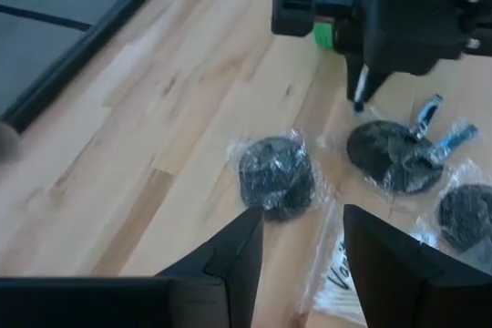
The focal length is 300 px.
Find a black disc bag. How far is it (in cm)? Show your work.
Position in the image: (274, 175)
Endpoints: (240, 191), (314, 166)
Size in pixels = √((314 - 240)² + (191 - 166)²) = 78 px
True size ≈ 8.1 cm
Depth = focal length × true size / size in pixels = 300 × 8.1 / 78 = 31.2 cm
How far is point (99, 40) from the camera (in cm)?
43.5
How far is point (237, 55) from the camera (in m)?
0.405
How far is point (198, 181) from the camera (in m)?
0.314
